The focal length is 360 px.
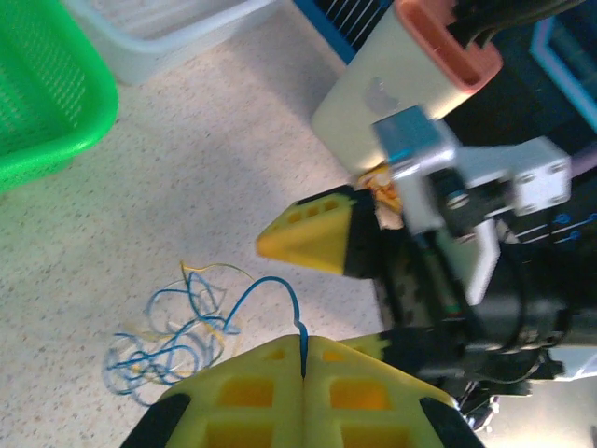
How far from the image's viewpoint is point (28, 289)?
311 millimetres

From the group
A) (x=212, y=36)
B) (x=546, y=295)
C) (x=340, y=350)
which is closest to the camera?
(x=340, y=350)

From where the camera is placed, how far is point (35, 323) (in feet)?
0.999

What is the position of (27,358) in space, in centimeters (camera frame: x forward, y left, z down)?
(29.3, 22.1, 11.0)

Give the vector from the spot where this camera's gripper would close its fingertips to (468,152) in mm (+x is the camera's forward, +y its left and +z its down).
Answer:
(37, -60, -60)

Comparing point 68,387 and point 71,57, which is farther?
point 71,57

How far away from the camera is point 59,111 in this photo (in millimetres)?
364

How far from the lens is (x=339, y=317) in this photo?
437mm

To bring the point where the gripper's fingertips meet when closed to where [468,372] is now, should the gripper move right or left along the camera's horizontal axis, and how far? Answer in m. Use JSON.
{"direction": "right", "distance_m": 0.066}

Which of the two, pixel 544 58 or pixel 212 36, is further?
pixel 544 58

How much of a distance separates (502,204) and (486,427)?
1.570 feet

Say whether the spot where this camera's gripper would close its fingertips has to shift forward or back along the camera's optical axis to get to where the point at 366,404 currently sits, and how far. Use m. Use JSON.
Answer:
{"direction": "back", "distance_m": 0.021}

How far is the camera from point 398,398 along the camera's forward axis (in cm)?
6.3

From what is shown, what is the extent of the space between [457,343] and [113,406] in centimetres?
29.5

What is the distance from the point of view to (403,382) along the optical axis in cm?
6.8

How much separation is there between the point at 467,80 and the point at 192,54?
1.108 ft

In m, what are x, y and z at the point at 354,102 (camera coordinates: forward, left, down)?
(0.460, -0.070, -0.154)

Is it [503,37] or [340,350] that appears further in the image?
[503,37]

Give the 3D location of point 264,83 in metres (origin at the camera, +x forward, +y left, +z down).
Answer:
(0.526, 0.049, -0.203)

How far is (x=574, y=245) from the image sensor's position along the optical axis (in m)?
0.171

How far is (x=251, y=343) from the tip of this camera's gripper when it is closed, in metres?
0.304

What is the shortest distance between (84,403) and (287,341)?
0.992 ft

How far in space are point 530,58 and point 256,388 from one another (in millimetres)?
612

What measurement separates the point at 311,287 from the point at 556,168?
1.118 ft

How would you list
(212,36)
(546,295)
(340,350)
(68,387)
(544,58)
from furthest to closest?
(544,58), (212,36), (68,387), (546,295), (340,350)

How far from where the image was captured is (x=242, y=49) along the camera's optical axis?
1.746 feet

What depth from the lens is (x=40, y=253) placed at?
12.76 inches
